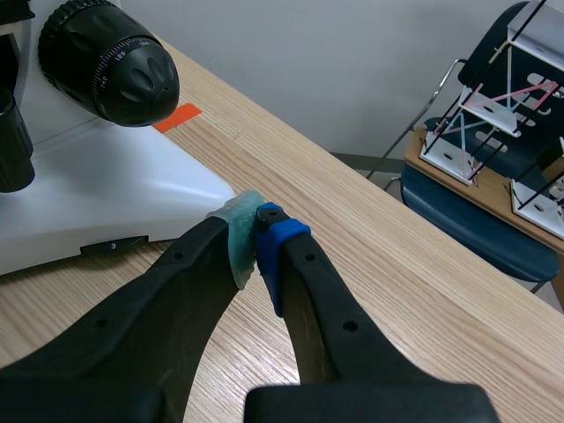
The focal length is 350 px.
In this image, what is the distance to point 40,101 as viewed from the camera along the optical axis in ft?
0.608

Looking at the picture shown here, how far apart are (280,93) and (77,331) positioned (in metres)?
1.191

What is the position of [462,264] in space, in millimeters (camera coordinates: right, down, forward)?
(177, 56, 346)

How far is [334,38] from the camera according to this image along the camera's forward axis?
1074 mm

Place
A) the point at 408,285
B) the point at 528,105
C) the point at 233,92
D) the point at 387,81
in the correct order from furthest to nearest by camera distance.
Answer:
the point at 387,81
the point at 528,105
the point at 233,92
the point at 408,285

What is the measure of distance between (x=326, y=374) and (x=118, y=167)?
214mm

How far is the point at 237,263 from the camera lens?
0.115 metres

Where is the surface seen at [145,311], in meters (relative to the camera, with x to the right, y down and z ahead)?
(-0.029, 0.020, 0.069)

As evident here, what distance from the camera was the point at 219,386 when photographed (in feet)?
0.722

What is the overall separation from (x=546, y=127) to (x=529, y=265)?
432 millimetres

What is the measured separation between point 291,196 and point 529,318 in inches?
10.27

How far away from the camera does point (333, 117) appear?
4.328ft

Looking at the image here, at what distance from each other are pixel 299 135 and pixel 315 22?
768 millimetres

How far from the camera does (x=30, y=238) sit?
0.646 ft

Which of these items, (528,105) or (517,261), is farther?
(528,105)

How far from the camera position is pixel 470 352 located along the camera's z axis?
0.949 ft

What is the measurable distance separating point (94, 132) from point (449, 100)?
1.215 m

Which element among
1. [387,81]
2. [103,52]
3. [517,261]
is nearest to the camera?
[103,52]

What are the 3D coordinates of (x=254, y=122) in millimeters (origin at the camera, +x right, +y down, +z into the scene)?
(-38, -99, 393)

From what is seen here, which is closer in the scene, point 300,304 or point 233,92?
point 300,304

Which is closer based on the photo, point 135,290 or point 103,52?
point 135,290

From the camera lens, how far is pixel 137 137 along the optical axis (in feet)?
0.817

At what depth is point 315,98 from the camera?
48.77 inches
